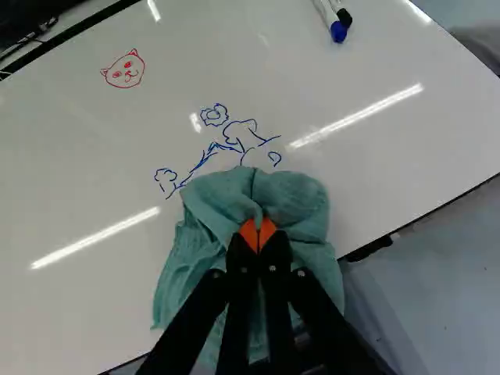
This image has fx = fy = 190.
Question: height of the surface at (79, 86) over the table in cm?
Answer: It's 0.0 cm up.

